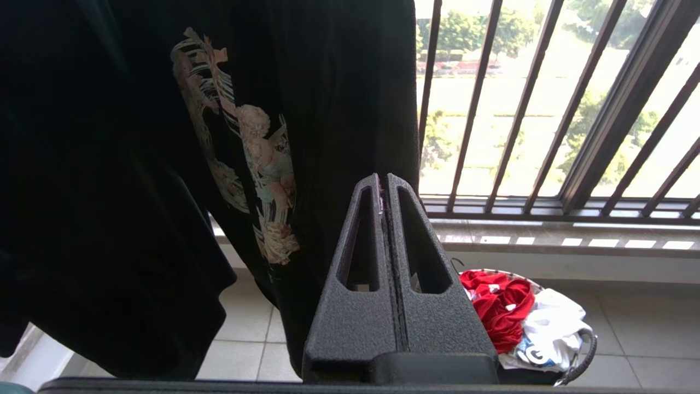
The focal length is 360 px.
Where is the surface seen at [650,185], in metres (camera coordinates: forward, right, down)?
(1.112, 0.955, -0.047)

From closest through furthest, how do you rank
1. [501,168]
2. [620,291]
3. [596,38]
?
[596,38]
[501,168]
[620,291]

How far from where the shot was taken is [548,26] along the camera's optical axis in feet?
2.57

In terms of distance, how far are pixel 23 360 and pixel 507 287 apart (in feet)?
4.58

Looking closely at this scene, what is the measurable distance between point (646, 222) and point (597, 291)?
31.4 cm

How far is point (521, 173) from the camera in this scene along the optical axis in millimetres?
1109

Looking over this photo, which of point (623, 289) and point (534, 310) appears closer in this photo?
point (534, 310)

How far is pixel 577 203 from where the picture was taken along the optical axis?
1.15m

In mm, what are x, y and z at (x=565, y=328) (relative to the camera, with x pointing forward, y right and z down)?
(832, 513, 303)

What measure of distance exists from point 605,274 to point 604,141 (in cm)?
52.3

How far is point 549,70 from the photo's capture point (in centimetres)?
86.5

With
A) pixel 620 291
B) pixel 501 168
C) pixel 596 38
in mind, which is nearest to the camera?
pixel 596 38

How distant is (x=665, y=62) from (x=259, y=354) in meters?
1.39

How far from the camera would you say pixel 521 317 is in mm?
852

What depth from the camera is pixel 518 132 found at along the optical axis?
1.00 m

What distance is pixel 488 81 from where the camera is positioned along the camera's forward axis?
0.89 metres

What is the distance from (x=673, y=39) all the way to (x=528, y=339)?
0.76 meters

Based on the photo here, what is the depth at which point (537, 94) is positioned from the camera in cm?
91.2

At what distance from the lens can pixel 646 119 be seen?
946 mm

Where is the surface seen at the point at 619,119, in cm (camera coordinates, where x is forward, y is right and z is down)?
(93.5, 72.0, -21.7)

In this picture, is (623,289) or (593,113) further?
(623,289)

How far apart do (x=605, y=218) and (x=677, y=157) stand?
0.25 metres
